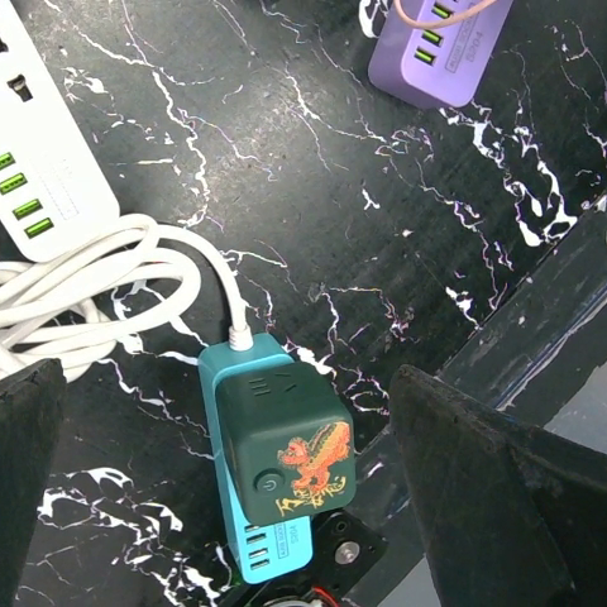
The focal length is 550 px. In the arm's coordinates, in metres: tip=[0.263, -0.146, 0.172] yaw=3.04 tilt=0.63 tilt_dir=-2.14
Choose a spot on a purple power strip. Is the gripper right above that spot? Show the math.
Purple power strip: at (428, 63)
Where the gripper would land: (144, 265)
Gap right in the image ≈ 0.145 m
Gap up in the image ≈ 0.095 m
Image right, in the arm's axes = (cos(yaw), sin(yaw)) = (cos(3.04), sin(3.04)) = (-0.995, 0.101)
Image up, in the arm's axes = (-sin(yaw), cos(yaw)) = (-0.101, -0.995)
Move = gap right * image right + gap up * image up = 0.145 * (-0.995, 0.101) + 0.095 * (-0.101, -0.995) = (-0.154, -0.080) m
Target = tip + move = (0.263, -0.146) + (-0.154, -0.080) = (0.109, -0.226) m
Distance to move = sqrt((-0.154)^2 + (-0.080)^2) = 0.174 m
Lined up (within 0.02 m)? 0.174 >= 0.02, so no
